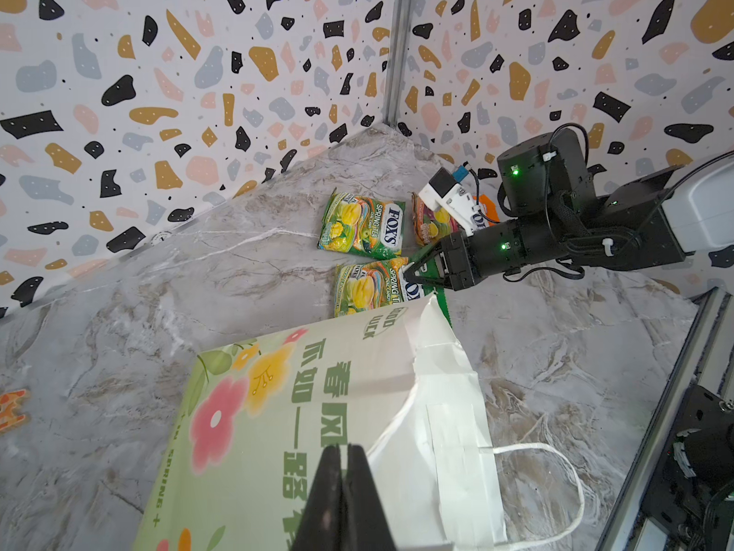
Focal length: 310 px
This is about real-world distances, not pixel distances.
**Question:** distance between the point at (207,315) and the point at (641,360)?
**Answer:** 646 millimeters or so.

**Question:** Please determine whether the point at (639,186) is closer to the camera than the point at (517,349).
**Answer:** yes

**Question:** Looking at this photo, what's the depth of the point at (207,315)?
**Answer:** Its depth is about 451 millimeters.

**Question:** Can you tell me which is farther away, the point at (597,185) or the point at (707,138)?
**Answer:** The point at (597,185) is further.

